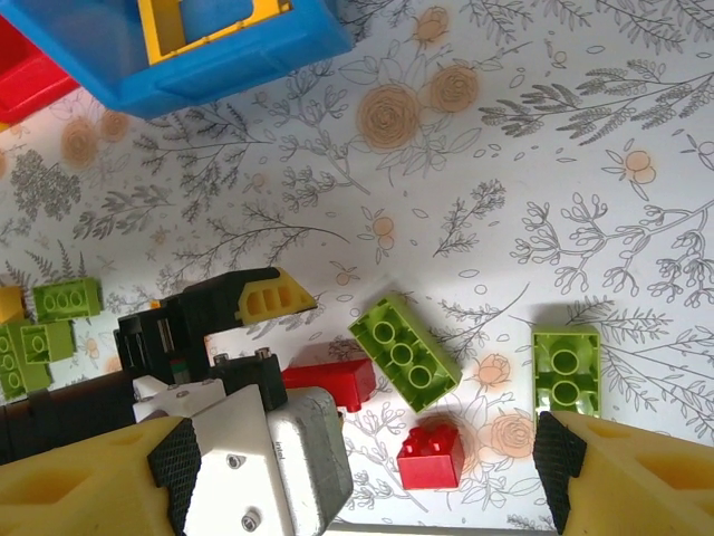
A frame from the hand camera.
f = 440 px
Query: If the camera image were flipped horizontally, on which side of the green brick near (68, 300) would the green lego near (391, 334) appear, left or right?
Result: left
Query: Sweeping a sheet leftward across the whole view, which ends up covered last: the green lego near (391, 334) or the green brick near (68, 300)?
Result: the green brick
